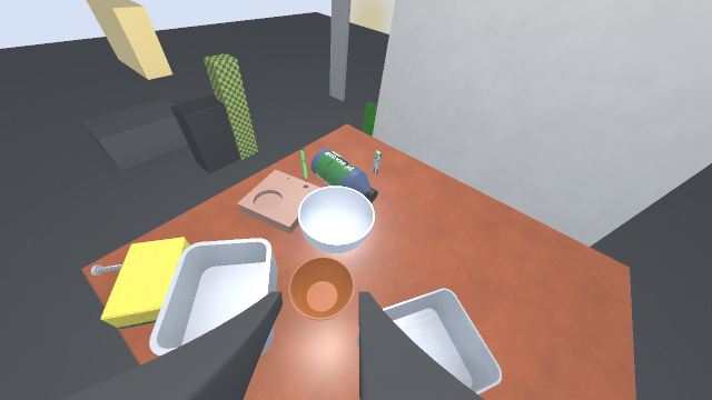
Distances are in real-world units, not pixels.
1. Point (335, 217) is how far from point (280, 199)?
11.7 cm
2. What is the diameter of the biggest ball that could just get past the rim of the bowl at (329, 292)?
8.8 cm
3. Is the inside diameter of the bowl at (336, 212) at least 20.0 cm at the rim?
No
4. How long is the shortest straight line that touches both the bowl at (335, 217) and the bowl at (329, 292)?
1.1 cm
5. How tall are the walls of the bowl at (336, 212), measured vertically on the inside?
6.1 cm
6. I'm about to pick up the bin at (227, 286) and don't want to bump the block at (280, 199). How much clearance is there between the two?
6.2 cm
